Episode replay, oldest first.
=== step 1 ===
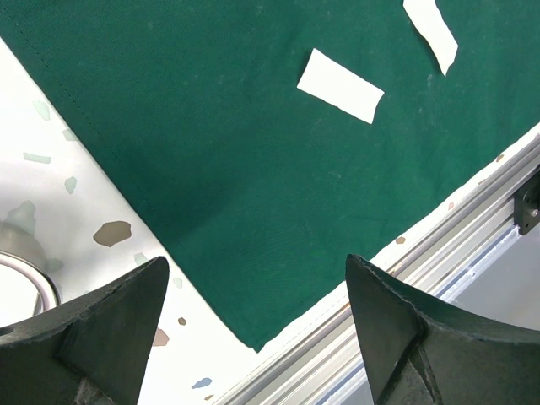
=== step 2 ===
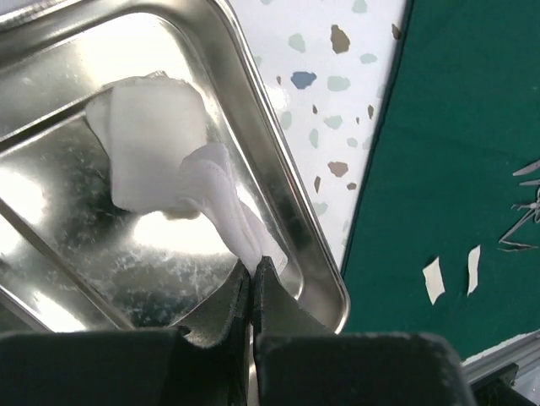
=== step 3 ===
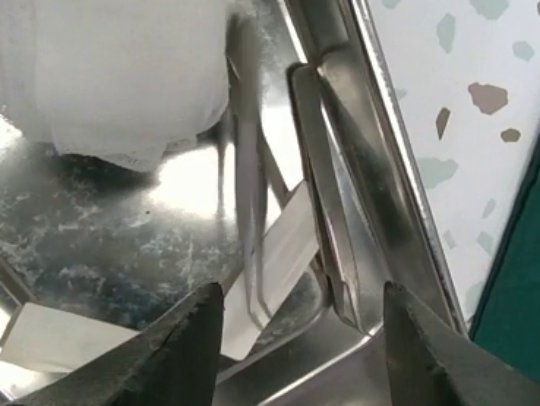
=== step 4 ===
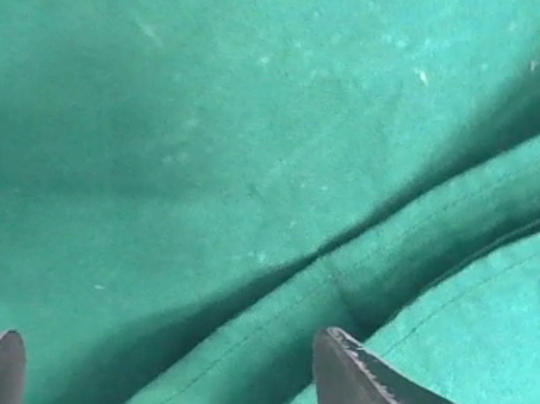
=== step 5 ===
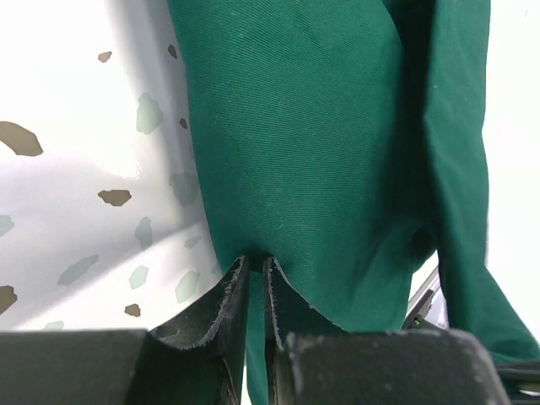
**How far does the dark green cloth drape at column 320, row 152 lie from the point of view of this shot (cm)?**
I'd say 15.0 cm.

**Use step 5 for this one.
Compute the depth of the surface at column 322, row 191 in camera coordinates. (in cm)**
I'd estimate 15.4 cm.

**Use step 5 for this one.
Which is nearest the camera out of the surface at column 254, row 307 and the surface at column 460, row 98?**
The surface at column 254, row 307 is closer to the camera.

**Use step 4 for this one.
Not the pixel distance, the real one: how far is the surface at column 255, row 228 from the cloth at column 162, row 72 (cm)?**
I get 5.4 cm.

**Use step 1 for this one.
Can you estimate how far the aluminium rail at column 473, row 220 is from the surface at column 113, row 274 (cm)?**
Straight line: 35.3 cm.

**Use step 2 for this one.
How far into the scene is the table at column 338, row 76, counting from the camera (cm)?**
It's about 22.6 cm away.

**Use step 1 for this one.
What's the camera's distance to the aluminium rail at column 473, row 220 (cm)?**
Depth: 35.7 cm.

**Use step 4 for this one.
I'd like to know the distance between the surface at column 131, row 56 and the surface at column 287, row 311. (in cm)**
About 9.2 cm, straight-line.

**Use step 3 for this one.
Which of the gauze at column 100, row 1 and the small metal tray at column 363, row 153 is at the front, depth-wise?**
I'd say the gauze.

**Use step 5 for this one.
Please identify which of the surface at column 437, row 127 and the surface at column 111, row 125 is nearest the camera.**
The surface at column 111, row 125 is closer.

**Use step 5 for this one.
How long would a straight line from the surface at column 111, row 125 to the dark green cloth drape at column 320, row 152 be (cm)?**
About 8.6 cm apart.

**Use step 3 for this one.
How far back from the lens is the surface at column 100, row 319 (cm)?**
That's 20.3 cm.

